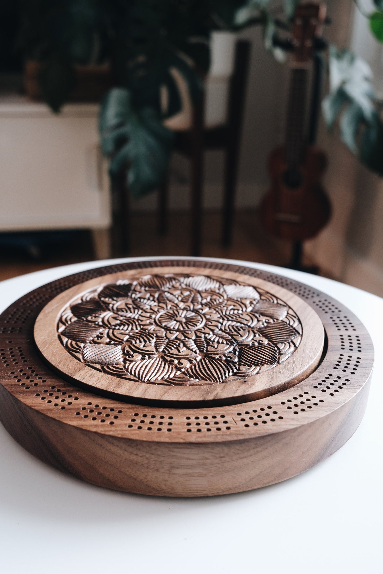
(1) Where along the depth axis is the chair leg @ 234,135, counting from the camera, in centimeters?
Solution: 236.5
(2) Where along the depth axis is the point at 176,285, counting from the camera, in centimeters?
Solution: 135.8
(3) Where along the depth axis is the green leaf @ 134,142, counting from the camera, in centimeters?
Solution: 191.2
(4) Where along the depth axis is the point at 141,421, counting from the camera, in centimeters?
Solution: 112.5
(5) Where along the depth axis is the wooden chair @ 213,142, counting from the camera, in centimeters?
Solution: 235.6
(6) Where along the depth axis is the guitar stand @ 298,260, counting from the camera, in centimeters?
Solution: 224.5
